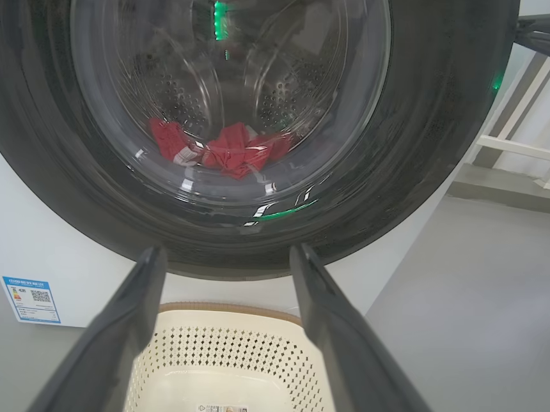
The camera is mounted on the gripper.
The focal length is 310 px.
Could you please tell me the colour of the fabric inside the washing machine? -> Mostly red
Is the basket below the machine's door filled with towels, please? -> No, the basket looks empty.
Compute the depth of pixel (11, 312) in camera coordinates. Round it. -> About 19 inches from the camera.
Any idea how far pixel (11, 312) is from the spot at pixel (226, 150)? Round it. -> roughly 19 inches
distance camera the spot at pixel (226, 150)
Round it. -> 17 inches from the camera.
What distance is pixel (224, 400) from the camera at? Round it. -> 19 inches or so.
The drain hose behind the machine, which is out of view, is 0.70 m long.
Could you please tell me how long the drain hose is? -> 0.70 m
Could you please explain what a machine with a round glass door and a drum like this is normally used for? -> It is normally used for washing laundry.
